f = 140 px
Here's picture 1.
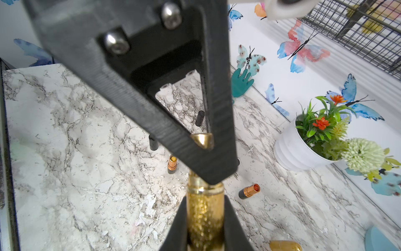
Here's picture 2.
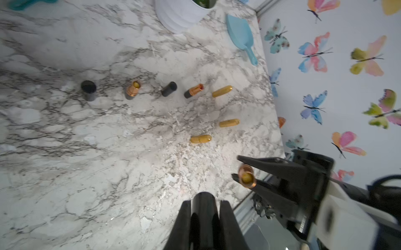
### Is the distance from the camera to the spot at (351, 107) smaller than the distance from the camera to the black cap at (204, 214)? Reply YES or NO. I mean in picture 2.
NO.

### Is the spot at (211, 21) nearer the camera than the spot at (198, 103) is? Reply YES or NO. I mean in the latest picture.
NO.

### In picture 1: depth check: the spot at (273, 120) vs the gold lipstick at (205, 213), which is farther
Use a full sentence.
Ranking the spot at (273, 120) and the gold lipstick at (205, 213) by depth, the farther comes out as the spot at (273, 120).

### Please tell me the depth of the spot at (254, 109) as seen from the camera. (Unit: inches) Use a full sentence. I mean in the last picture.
The camera's distance to the spot at (254, 109) comes out to 24 in.

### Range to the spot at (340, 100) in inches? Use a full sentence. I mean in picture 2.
The camera sees the spot at (340, 100) at a depth of 23 in.

